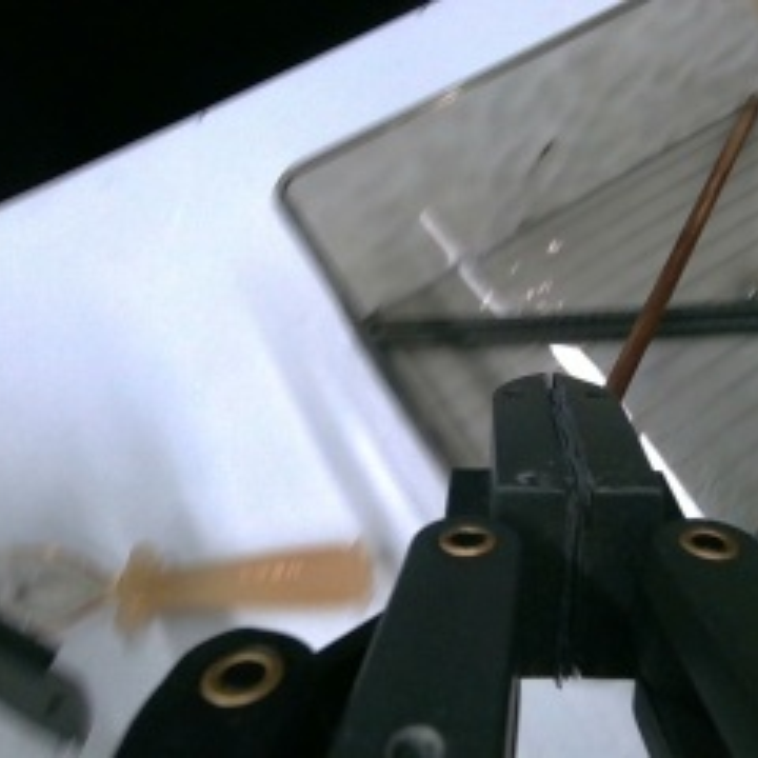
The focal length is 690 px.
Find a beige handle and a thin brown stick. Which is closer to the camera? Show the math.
Beige handle: pixel (320, 576), depth ≈ 20.4 cm
Thin brown stick: pixel (667, 270), depth ≈ 24.6 cm
Comparison: 20.4 < 24.6
Answer: beige handle
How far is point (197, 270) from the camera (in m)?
0.29
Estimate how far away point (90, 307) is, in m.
0.29
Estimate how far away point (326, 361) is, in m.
0.26
